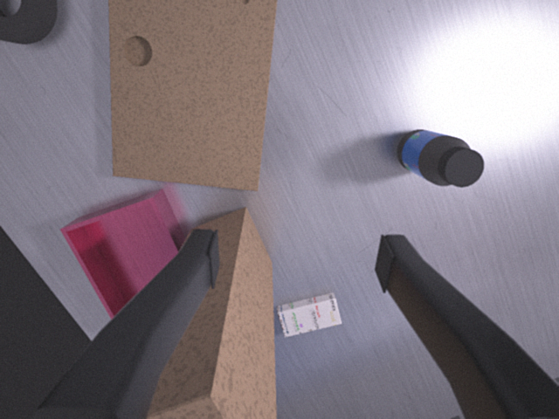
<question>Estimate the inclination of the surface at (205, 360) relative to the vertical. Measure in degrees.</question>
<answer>About 0°.</answer>
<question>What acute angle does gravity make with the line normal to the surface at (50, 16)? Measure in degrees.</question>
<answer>About 90°.</answer>
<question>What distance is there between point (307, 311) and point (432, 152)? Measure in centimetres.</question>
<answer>About 21 cm.</answer>
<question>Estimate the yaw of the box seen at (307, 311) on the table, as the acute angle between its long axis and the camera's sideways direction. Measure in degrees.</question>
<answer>About 14°.</answer>
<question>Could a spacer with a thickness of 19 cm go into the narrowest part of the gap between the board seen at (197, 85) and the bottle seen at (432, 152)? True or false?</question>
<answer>False.</answer>
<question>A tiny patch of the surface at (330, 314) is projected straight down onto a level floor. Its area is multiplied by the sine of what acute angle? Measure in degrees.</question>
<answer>About 90°.</answer>
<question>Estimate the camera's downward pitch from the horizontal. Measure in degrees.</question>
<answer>About 72°.</answer>
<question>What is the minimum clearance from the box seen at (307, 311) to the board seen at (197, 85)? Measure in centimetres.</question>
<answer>About 14 cm.</answer>
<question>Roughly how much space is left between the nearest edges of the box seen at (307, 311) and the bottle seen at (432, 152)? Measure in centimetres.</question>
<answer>About 16 cm.</answer>
